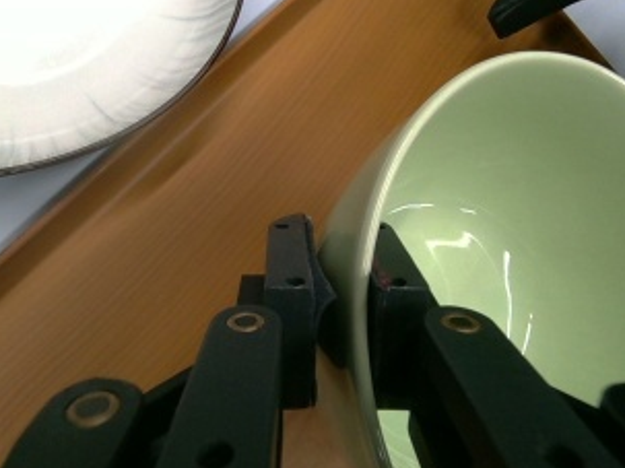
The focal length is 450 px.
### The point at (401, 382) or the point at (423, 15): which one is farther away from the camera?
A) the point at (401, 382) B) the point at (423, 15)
B) the point at (423, 15)

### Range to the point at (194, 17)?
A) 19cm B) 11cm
A) 19cm

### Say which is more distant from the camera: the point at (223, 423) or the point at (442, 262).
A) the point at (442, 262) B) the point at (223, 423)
A) the point at (442, 262)

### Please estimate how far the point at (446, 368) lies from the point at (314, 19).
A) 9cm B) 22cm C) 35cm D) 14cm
B) 22cm

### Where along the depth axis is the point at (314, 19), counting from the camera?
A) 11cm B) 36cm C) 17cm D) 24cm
D) 24cm

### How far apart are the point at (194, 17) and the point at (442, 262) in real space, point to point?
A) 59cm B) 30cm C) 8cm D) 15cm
D) 15cm

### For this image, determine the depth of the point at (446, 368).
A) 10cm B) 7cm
B) 7cm

